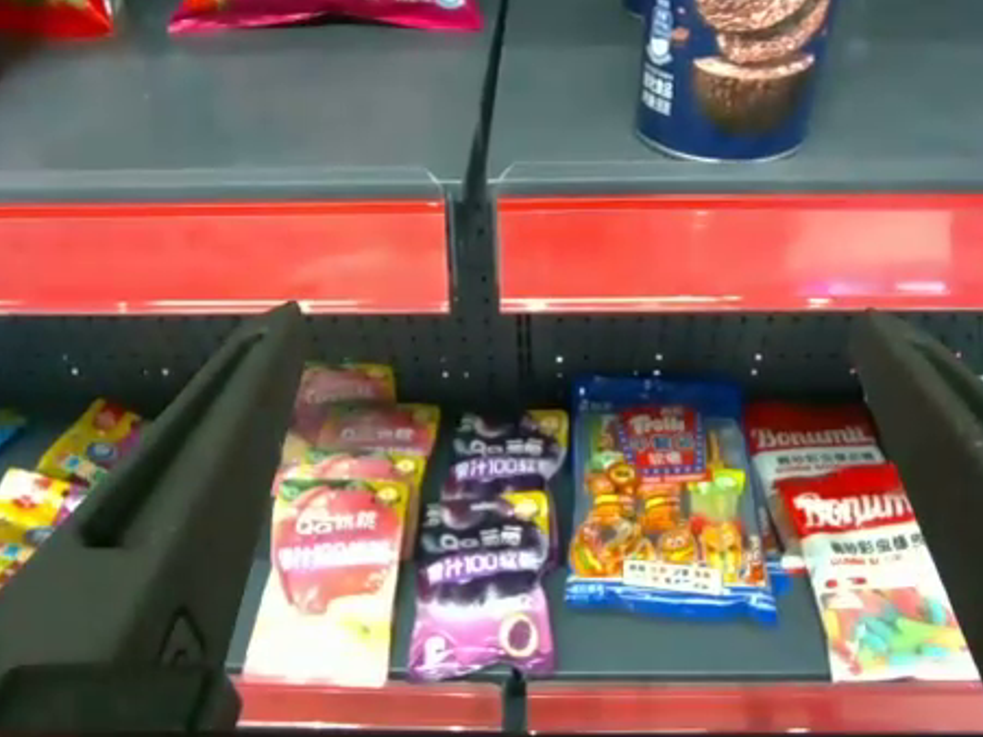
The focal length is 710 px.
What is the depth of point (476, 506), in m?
0.617
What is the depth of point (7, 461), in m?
0.690
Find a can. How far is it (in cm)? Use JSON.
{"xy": [737, 9], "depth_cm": 21.9}
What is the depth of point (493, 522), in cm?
60.7
